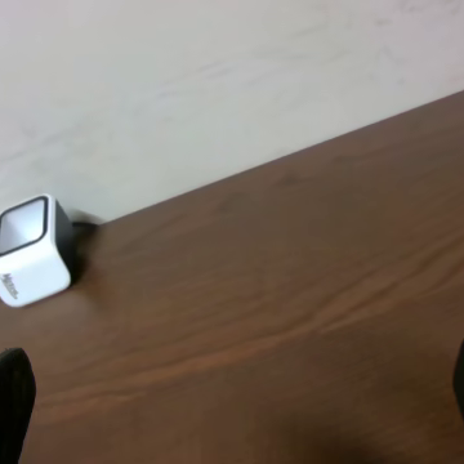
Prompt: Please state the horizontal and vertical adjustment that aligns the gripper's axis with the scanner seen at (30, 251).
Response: The gripper should go 23.5 cm left and 14.8 cm down.

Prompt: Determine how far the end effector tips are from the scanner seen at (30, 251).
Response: The gap is 44.4 cm.

